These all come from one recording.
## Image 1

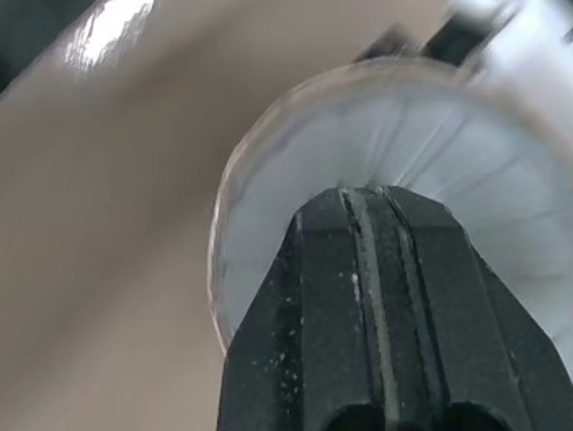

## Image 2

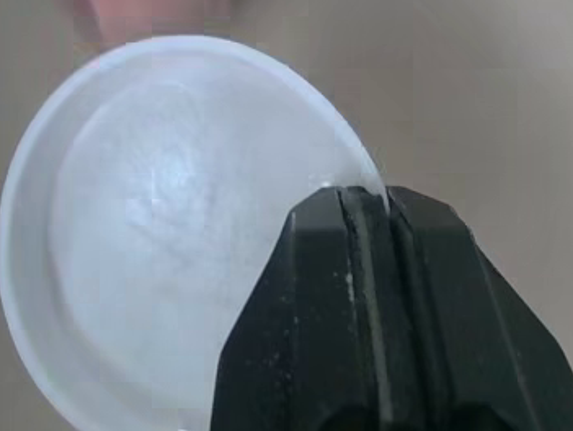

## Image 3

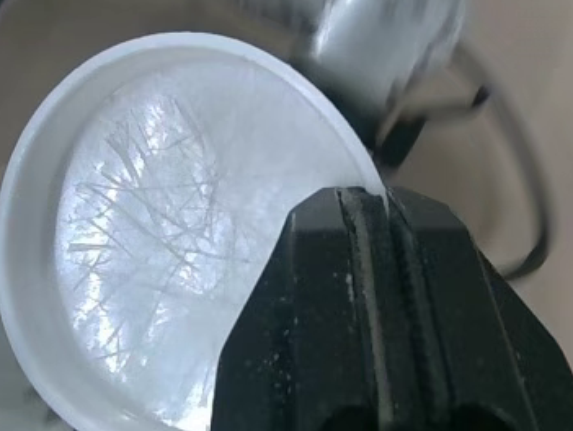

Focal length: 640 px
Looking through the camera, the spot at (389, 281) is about 69 mm away.
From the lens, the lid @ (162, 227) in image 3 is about 121 mm away.
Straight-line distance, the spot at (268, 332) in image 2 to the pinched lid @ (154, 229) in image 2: 50 mm.
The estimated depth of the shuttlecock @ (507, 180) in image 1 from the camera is 112 mm.
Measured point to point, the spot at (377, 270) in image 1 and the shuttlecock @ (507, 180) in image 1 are 51 mm apart.
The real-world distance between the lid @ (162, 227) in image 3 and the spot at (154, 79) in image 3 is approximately 28 mm.
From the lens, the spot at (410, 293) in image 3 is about 66 mm away.
